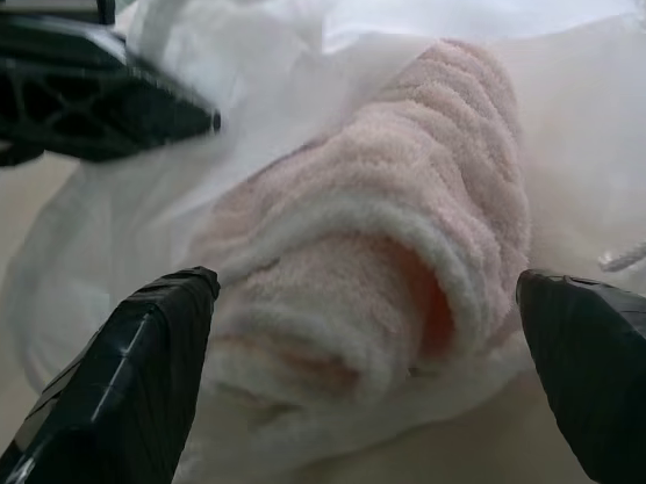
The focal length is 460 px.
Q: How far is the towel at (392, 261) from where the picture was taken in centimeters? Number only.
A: 8.5
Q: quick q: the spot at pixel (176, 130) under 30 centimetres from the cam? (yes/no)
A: yes
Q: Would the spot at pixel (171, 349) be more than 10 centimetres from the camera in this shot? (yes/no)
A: no
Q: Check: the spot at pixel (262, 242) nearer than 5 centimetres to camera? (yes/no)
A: no
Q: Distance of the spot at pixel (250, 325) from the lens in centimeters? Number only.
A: 9.0
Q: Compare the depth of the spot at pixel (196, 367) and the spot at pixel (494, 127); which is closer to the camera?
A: spot at pixel (196, 367)
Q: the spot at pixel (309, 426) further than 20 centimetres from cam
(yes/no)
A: no
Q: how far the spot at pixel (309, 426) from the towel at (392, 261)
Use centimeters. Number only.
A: 4.3
